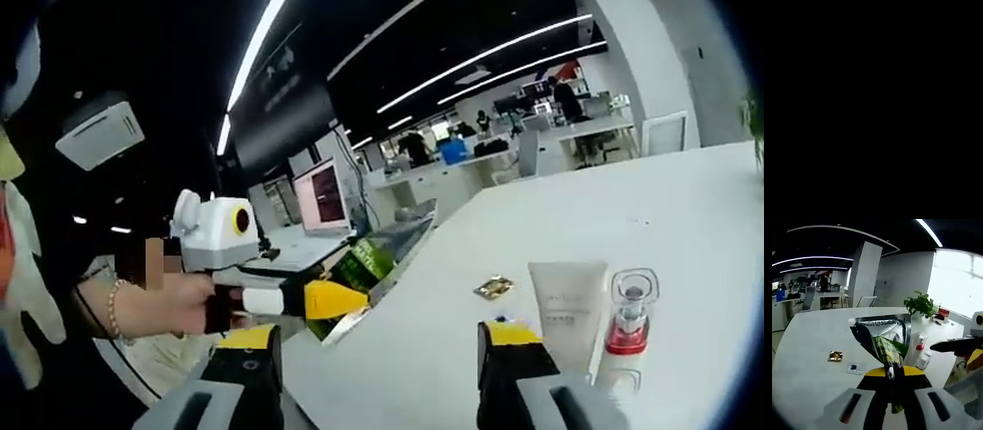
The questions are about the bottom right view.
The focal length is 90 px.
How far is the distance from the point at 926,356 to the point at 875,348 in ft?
0.697

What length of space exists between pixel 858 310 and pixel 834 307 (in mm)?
2711

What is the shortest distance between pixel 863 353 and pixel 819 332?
0.338 m

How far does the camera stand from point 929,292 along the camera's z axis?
2.211 m

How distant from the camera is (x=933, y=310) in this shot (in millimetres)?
990

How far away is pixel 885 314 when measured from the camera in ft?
3.578

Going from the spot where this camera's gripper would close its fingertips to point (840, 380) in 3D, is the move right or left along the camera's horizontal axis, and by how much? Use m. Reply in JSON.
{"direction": "left", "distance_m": 0.154}

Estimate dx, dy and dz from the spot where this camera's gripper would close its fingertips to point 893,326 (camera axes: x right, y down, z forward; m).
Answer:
(0.007, -0.047, 0.019)

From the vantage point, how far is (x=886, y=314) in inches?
42.40

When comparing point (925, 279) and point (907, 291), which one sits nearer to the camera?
point (925, 279)

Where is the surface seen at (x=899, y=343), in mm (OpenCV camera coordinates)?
(31, 28, 127)

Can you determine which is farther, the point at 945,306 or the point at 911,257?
the point at 911,257

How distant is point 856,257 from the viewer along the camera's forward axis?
8.226ft

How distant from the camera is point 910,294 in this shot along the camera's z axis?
265.0 centimetres

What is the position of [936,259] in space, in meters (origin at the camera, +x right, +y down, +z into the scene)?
(1.590, -1.914, 1.767)

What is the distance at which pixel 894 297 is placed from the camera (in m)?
3.147

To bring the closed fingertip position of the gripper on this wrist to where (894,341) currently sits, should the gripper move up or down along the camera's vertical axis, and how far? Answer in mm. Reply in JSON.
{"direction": "up", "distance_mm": 26}

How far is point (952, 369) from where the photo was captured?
0.317 m

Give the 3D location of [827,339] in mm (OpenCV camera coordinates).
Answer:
(-289, 84, 472)

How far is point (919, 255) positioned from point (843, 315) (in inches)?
115.08

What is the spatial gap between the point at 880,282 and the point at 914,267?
5.331 feet

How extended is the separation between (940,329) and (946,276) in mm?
1911

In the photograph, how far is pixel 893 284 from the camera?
3107mm

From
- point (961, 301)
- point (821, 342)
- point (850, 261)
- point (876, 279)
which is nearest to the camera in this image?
point (821, 342)

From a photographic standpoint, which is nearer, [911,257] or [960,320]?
[960,320]

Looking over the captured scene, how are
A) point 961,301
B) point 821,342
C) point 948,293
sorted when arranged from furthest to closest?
point 948,293 > point 961,301 > point 821,342

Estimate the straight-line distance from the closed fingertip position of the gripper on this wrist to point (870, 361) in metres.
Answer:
0.282
